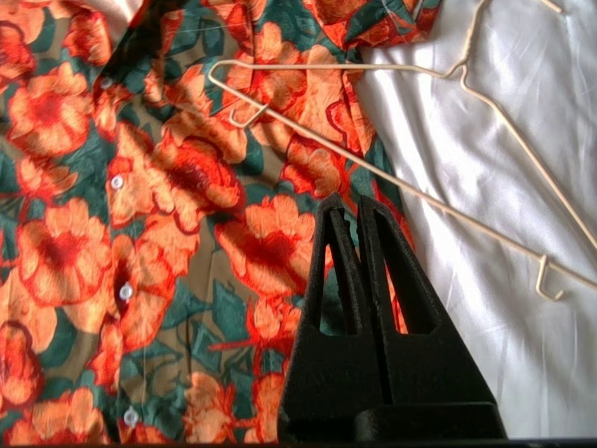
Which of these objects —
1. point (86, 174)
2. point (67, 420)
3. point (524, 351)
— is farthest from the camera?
point (86, 174)

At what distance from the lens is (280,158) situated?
367 mm

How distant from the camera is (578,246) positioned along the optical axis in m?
0.319

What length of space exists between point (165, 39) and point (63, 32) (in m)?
0.117

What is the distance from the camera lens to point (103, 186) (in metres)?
0.408

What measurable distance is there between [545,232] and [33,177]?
481mm

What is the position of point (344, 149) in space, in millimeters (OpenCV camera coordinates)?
(42, -67, 364)

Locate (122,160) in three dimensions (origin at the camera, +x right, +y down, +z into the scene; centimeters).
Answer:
(-17.0, -6.2, 40.6)

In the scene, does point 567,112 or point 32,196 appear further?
point 32,196

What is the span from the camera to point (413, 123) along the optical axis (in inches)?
14.03

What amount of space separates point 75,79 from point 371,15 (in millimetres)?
301

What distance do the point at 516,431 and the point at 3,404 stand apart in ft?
1.451

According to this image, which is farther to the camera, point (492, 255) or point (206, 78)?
point (206, 78)

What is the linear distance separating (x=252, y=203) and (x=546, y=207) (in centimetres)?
25.3

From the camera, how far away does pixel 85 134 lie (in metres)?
0.420

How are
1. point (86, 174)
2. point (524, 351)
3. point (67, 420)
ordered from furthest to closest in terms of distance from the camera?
1. point (86, 174)
2. point (67, 420)
3. point (524, 351)

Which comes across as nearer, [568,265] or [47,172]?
[568,265]

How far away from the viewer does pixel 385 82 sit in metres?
0.368

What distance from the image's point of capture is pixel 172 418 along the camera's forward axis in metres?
0.354

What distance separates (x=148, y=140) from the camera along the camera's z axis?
1.300 feet

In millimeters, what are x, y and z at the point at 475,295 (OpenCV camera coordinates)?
(145, 59, 323)

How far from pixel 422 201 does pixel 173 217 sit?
0.744 feet

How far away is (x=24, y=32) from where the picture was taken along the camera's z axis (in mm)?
460
